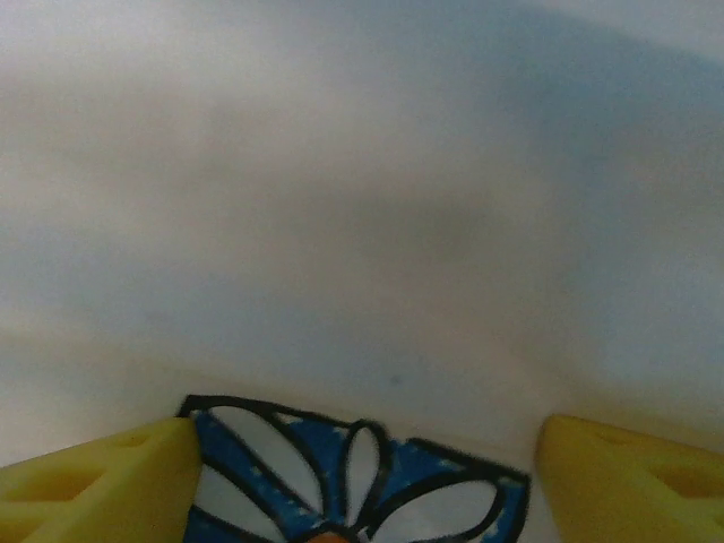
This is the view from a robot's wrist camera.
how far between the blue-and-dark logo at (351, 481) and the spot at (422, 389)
Around 0.026 m

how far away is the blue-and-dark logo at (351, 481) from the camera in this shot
Around 0.097 m

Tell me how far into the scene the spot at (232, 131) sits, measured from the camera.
Around 0.096 m

